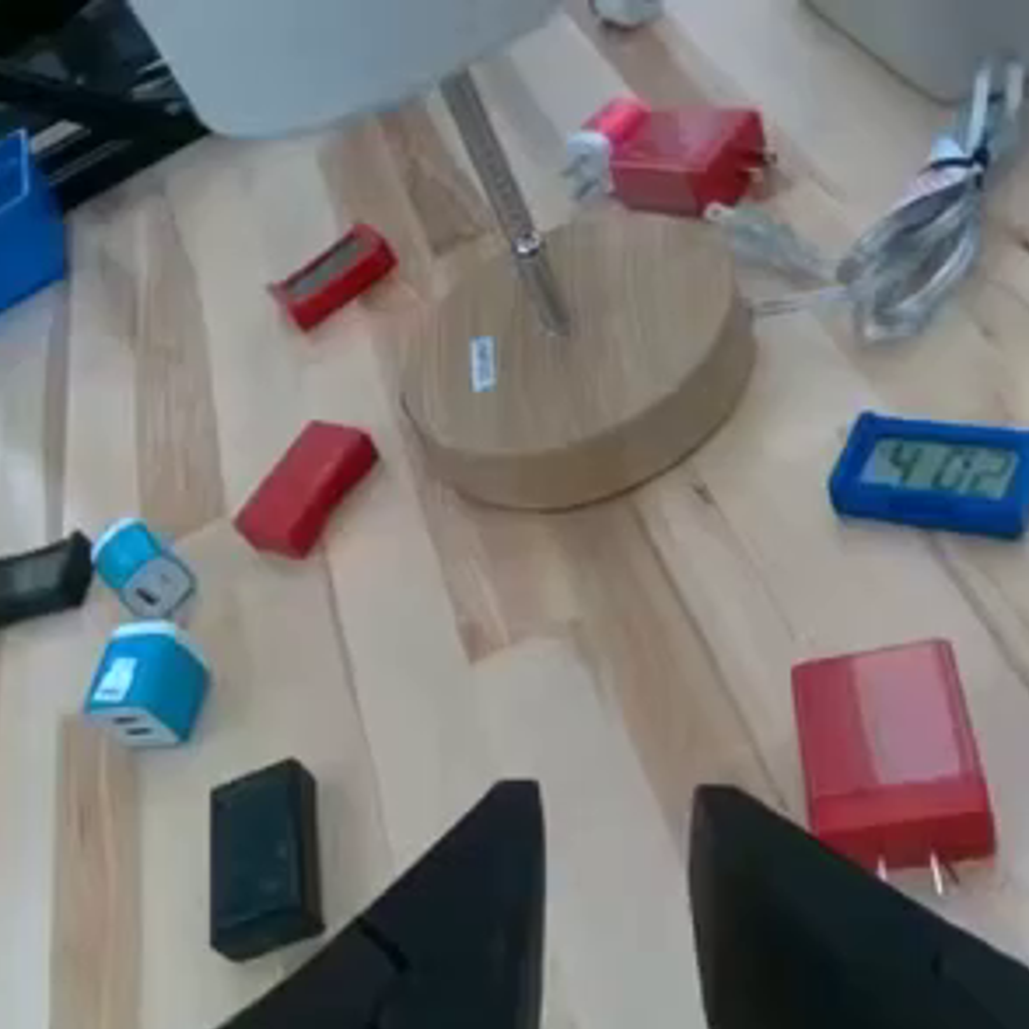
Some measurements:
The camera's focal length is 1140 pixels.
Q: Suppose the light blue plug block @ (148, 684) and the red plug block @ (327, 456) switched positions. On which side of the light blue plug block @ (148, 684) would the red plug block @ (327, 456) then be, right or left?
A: left
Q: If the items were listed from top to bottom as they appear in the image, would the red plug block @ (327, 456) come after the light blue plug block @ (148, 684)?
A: no
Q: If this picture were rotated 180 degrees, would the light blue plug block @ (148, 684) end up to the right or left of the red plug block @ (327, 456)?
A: right
